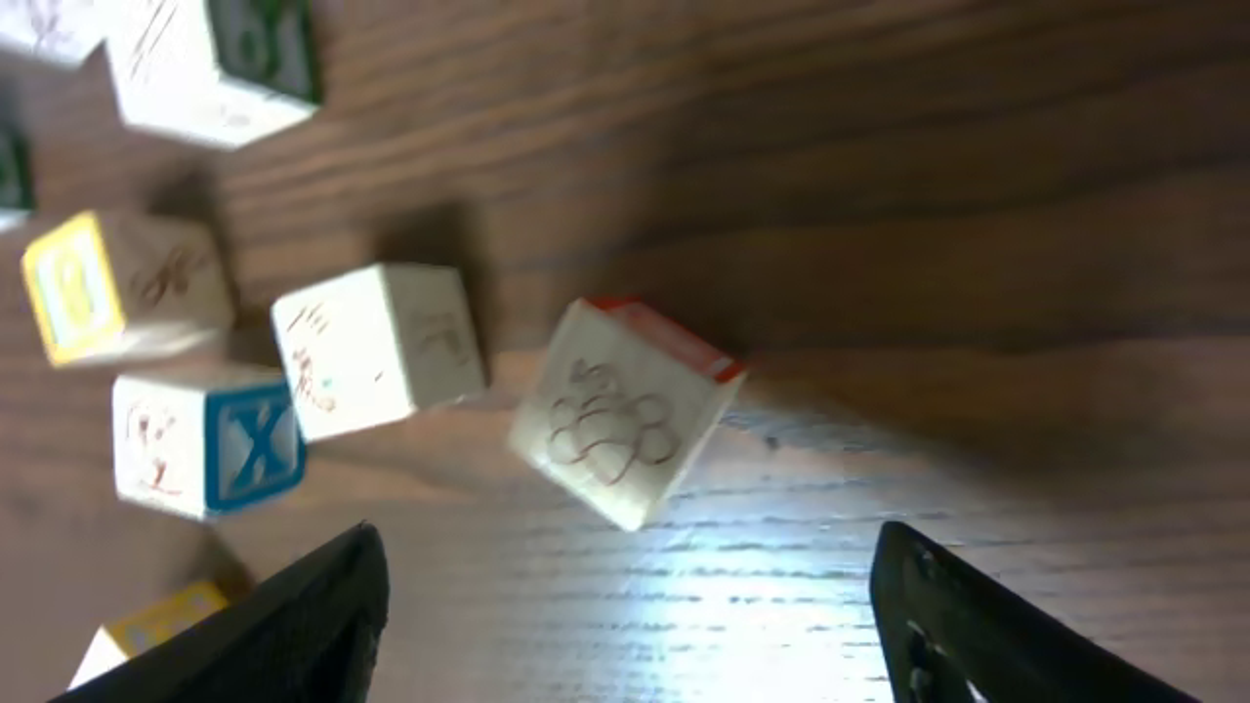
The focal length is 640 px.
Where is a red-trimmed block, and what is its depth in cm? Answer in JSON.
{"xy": [625, 409], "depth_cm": 10.8}
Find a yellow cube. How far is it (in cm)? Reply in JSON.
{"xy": [114, 288], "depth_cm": 14.8}
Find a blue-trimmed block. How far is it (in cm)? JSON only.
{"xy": [206, 440], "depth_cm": 14.3}
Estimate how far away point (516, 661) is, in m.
0.153
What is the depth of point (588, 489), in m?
0.112
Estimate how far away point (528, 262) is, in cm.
14.5
